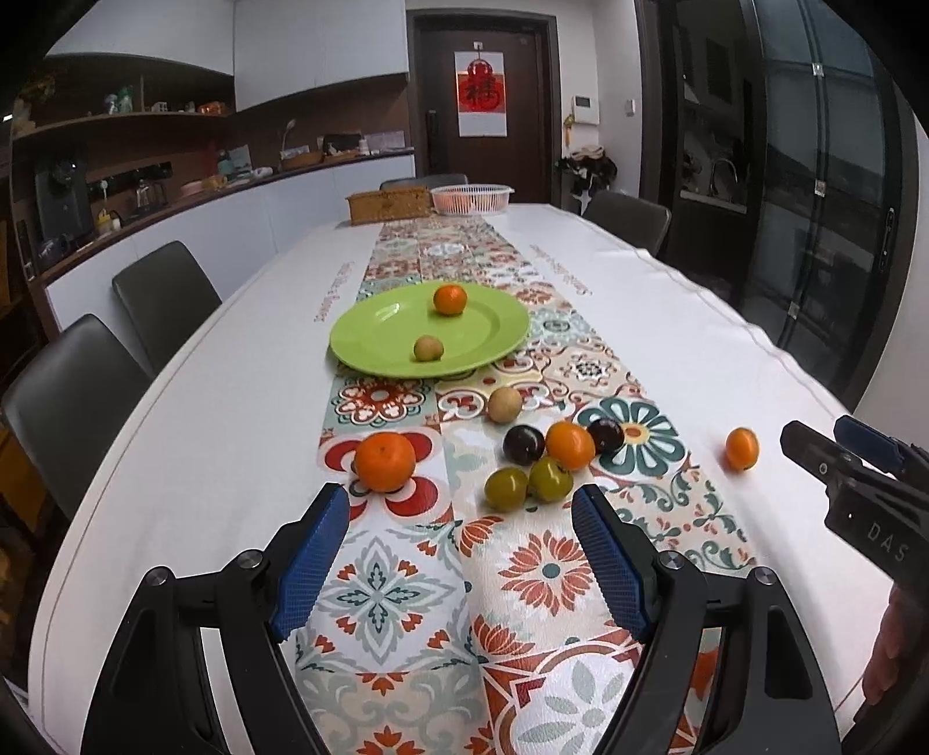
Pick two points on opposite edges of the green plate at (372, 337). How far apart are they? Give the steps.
Real size ≈ 21.9 cm
Edge pixels: (330, 334), (530, 325)
Apparent size = √((530 - 330)² + (334 - 325)²) = 200 px
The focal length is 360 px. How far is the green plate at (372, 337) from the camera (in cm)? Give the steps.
Distance from the camera = focal length × real size / apparent size = 360 × 21.9 / 200 = 39.4 cm
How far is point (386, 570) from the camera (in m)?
0.188
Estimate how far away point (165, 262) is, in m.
0.782
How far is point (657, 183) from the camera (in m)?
1.528
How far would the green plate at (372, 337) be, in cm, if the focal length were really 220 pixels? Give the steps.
Distance from the camera = focal length × real size / apparent size = 220 × 21.9 / 200 = 24.1 cm
